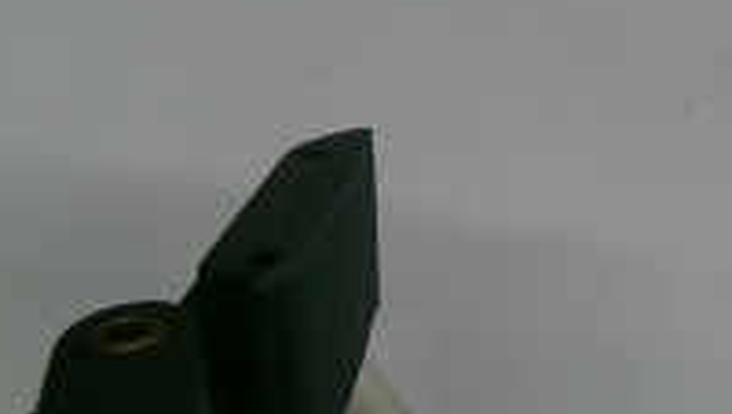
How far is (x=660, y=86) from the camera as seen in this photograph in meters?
0.258

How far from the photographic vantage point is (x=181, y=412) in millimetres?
66

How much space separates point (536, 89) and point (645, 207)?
0.050m

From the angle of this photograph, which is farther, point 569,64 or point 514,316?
point 569,64

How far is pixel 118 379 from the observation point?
0.070 m

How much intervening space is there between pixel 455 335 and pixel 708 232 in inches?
3.63

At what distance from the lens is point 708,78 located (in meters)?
0.265

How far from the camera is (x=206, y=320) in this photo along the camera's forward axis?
3.14 inches

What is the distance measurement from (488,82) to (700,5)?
10.6 centimetres

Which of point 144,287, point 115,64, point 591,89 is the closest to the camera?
point 144,287

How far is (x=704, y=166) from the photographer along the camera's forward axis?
9.63 inches

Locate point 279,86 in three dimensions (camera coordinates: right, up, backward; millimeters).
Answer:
(-22, 33, -224)

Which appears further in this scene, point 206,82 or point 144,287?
point 206,82

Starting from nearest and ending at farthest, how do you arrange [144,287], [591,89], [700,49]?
[144,287], [591,89], [700,49]

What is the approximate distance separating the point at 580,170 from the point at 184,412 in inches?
7.32

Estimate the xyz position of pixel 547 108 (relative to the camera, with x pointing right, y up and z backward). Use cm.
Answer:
(5.6, 3.1, -24.2)

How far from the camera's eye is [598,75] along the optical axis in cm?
25.3

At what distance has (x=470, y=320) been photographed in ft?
0.662

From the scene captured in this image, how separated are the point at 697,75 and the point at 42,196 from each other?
0.673 feet

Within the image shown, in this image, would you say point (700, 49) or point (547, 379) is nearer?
point (547, 379)

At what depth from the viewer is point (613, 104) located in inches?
9.77

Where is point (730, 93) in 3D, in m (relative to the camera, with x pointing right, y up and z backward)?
(0.129, 0.040, -0.264)

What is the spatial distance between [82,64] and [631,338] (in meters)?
0.158
